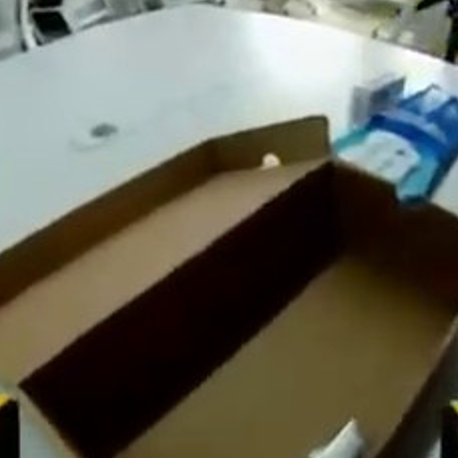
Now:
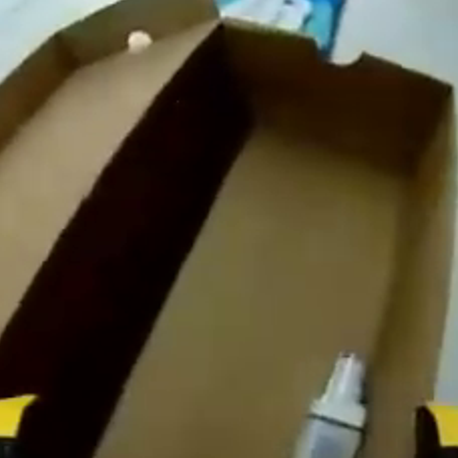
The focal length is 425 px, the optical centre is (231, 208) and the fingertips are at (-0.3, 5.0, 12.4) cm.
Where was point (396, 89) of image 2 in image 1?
[452, 237]
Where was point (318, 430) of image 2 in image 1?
out of view
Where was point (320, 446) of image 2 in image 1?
out of view
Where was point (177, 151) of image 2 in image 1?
[271, 251]
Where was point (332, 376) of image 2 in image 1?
[339, 436]
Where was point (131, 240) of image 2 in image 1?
[213, 304]
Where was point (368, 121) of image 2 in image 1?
[427, 260]
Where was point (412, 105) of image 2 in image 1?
out of view
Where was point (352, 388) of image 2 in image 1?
[348, 454]
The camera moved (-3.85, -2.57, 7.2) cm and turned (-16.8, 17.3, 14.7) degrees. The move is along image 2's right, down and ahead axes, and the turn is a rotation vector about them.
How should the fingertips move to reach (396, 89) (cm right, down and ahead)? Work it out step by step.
Same point in image 1: (452, 237)
Lens distortion: too large to triangulate
Depth ≈ 24.3 cm
Right of the camera ≈ 10.3 cm
Down from the camera ≈ -7.4 cm
Offset = (right, down, depth) - fingertips = (10.3, -7.4, 24.3) - (-0.3, 5.0, 12.4) = (10.6, -12.4, 11.9) cm
Between the fingers? no
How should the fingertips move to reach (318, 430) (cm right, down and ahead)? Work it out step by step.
Same point in image 1: out of view, so can't triangulate
Depth ≈ 17.4 cm
Right of the camera ≈ 4.0 cm
Down from the camera ≈ 10.2 cm
Offset = (right, down, depth) - fingertips = (4.0, 10.2, 17.4) - (-0.3, 5.0, 12.4) = (4.3, 5.2, 5.0) cm
Between the fingers? no
